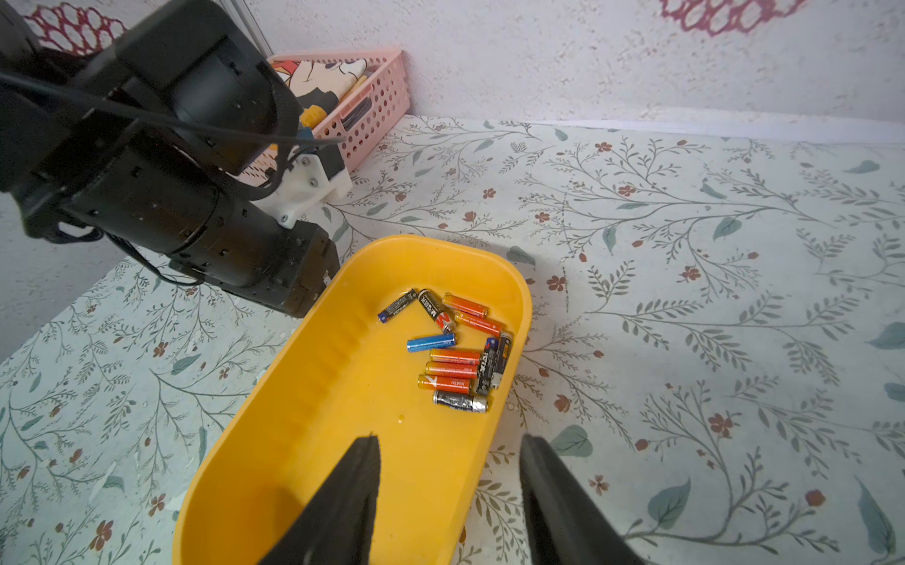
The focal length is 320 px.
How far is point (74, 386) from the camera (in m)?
0.36
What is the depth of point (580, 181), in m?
0.36
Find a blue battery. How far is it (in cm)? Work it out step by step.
Pixel: (435, 342)
Endpoints: (406, 346), (456, 339)
Apparent span = √((456 − 406)² + (346 − 339)²) = 50 px
Real span ≈ 4.5 cm
Distance = focal length × real span / apparent span = 320 × 4.5 / 50 = 28.8 cm
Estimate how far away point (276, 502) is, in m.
0.23
